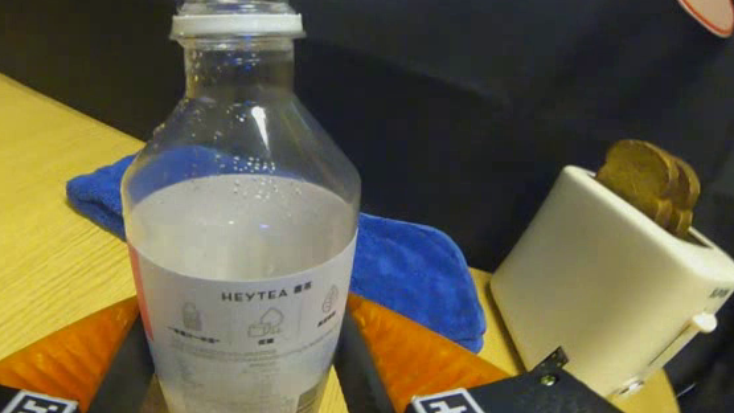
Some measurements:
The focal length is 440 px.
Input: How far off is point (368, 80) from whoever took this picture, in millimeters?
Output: Approx. 355 mm
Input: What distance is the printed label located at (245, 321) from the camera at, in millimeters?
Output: Approx. 88 mm
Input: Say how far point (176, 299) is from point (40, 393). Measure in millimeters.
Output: Approx. 45 mm
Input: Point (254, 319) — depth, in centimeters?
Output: Approx. 8.8 cm
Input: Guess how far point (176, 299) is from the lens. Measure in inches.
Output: Approx. 3.3 in
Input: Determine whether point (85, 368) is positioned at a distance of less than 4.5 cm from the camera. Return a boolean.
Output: False
